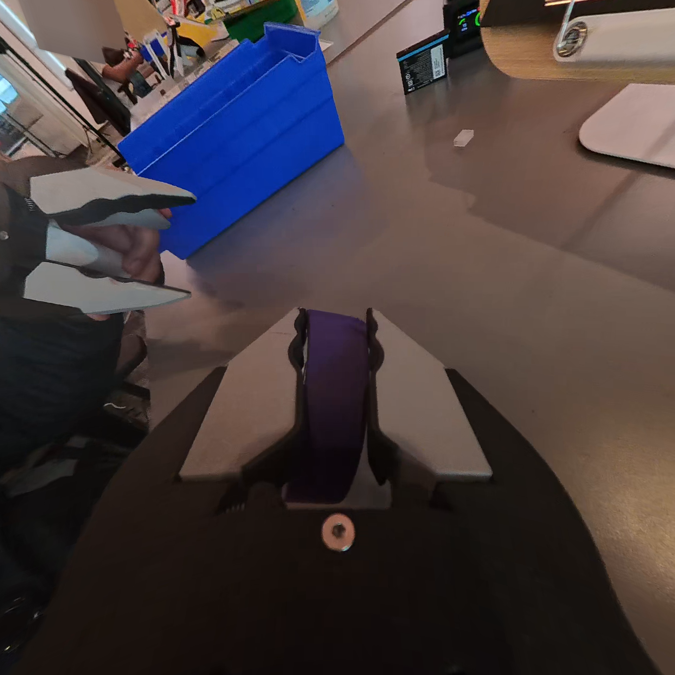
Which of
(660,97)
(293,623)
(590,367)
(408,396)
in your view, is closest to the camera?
(293,623)

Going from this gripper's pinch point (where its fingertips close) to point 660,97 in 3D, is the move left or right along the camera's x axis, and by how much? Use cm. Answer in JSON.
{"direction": "right", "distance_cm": 23.0}

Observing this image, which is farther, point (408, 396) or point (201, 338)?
point (201, 338)

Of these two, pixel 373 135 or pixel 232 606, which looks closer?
pixel 232 606

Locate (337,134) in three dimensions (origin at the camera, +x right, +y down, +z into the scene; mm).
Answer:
(0, -248, 347)

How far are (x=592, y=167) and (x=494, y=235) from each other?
8.1cm

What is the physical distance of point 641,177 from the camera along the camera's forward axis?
0.18 meters

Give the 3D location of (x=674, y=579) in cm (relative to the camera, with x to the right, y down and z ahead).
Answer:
(12.8, 9.2, 10.7)

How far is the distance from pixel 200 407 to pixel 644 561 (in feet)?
0.58

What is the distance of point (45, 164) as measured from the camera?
0.573 ft

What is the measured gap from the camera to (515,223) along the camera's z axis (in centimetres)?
20.6

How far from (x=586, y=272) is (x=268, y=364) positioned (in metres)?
0.20

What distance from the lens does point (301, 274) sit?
0.28 m

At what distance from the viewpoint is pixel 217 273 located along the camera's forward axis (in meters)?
0.34

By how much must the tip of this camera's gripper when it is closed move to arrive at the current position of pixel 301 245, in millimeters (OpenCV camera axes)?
(-37, -81, 144)

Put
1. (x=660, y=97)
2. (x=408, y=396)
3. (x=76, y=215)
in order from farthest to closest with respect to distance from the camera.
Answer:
1. (x=660, y=97)
2. (x=76, y=215)
3. (x=408, y=396)

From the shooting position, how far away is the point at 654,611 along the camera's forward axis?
0.11 meters

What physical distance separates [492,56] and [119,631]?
28.3cm

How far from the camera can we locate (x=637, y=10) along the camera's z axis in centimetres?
12.2

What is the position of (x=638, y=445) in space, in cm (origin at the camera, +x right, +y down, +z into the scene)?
(13.6, 4.9, 12.8)

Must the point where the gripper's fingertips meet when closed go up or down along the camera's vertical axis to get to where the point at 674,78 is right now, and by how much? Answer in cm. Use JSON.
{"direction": "up", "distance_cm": 9.6}

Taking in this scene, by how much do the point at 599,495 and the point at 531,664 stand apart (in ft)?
0.43

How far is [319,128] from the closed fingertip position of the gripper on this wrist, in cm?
29.4

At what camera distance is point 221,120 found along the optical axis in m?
0.29

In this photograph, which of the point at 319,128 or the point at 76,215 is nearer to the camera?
the point at 76,215

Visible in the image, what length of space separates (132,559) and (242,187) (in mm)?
377

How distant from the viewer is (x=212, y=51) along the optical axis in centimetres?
108.5
